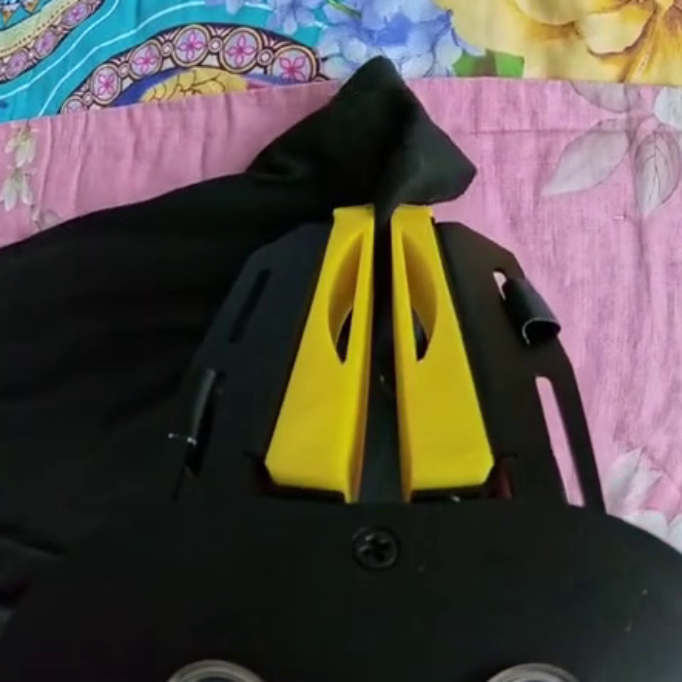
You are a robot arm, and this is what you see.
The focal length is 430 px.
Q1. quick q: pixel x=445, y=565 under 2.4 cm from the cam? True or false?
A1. false

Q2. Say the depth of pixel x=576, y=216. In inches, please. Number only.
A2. 7.2

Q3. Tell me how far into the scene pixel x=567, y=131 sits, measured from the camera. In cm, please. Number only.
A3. 17.7

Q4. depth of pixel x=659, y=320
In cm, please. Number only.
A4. 18.4

